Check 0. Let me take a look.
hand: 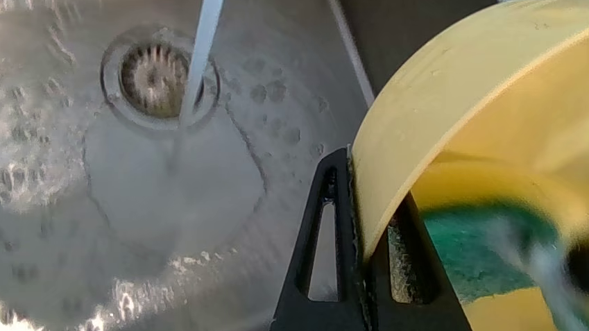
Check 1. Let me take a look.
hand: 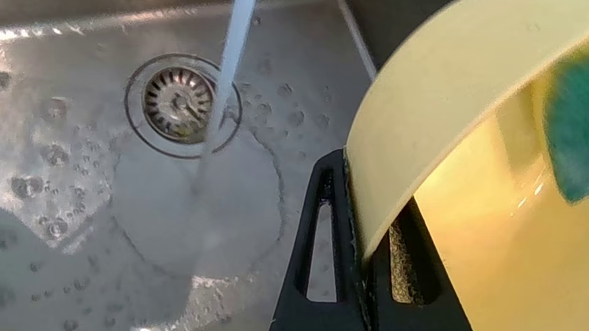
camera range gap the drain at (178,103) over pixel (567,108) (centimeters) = 35.1
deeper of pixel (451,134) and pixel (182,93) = pixel (182,93)
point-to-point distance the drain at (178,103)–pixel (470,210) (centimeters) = 37.8
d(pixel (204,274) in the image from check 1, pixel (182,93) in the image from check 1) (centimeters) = 19.2
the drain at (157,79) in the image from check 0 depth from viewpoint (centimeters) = 47.9
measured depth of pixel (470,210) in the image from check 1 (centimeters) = 16.4
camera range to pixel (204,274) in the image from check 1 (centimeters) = 42.9
